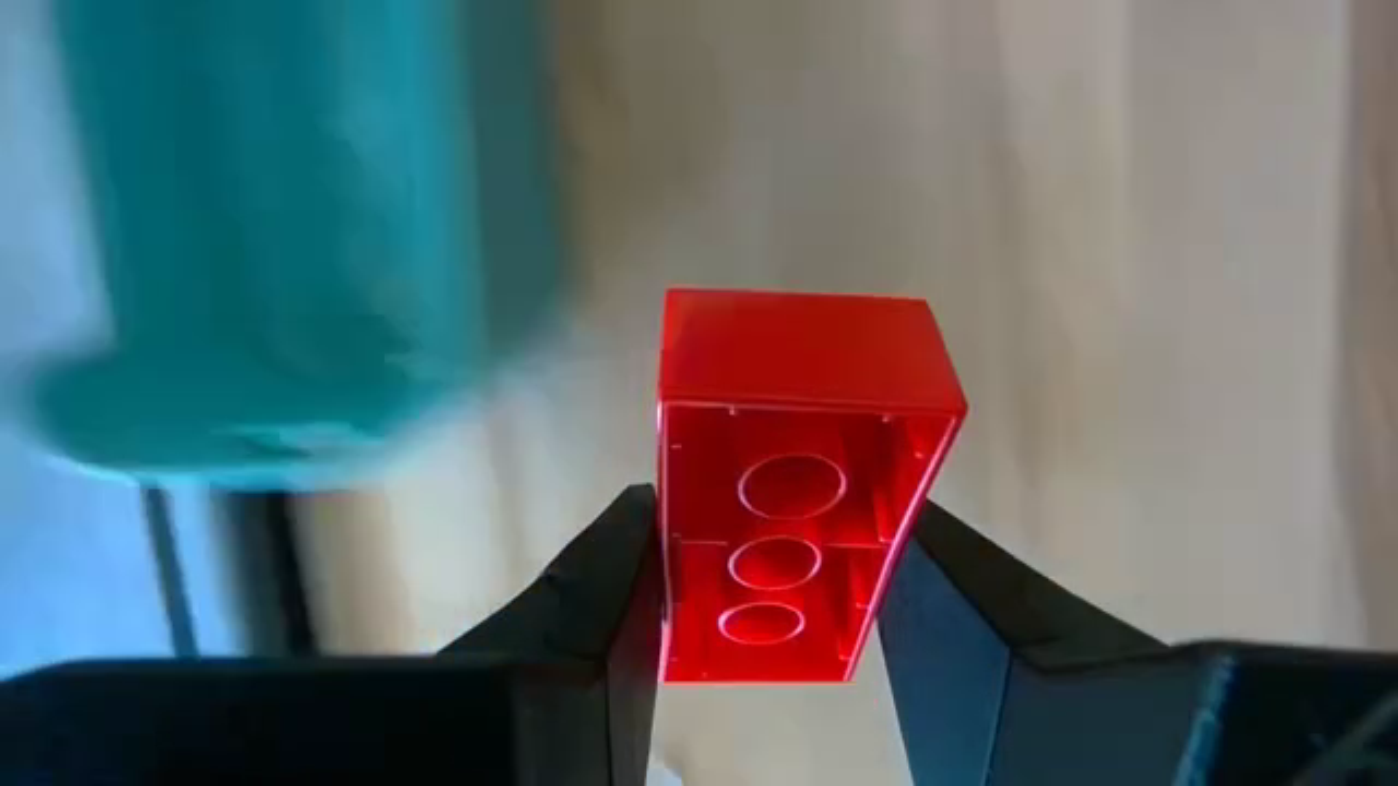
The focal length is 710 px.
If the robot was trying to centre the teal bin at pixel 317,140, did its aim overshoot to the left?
No
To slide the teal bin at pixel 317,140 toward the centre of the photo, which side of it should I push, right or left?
Left
